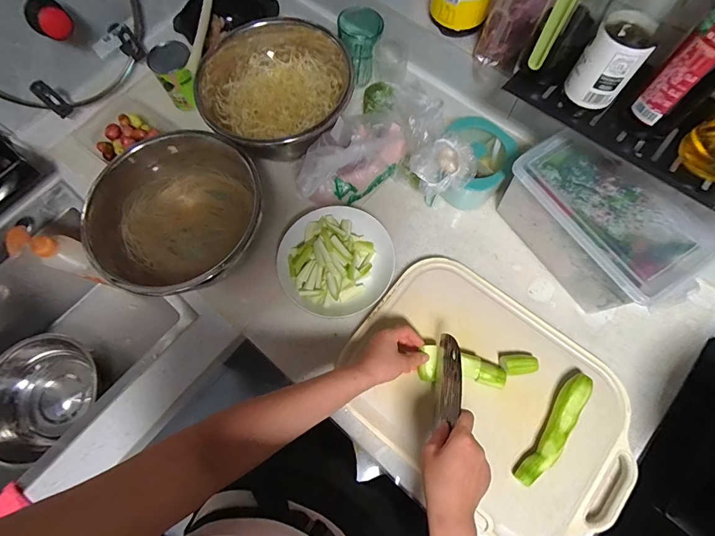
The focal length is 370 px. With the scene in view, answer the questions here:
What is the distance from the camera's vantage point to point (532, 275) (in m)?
0.650

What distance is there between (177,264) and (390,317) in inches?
15.24

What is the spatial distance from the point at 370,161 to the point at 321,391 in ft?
1.337

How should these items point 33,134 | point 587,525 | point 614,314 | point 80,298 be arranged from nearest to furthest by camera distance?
point 587,525 < point 614,314 < point 33,134 < point 80,298

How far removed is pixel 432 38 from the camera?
2.181 ft

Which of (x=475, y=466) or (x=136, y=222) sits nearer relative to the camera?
(x=475, y=466)

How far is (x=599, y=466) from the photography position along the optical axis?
1.747 feet

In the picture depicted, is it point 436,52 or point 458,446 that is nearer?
point 458,446

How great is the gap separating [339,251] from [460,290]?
217 mm

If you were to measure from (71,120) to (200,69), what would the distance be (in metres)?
0.288

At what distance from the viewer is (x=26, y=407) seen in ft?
2.575

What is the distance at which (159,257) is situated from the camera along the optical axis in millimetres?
652

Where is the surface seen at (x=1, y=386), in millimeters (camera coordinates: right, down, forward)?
(-723, 241, 750)

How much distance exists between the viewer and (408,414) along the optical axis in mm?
582

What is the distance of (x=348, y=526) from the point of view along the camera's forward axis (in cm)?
41.8

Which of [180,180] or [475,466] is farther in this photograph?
[180,180]

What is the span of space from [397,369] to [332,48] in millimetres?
623

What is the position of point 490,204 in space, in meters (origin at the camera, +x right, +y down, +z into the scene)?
(0.250, -0.120, 0.697)

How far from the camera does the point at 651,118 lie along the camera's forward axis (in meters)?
0.438

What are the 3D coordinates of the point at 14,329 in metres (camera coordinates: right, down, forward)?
(-0.729, 0.130, 0.785)

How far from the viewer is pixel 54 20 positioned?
575 millimetres

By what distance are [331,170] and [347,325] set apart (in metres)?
0.267

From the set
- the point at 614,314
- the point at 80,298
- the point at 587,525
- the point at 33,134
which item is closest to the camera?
the point at 587,525
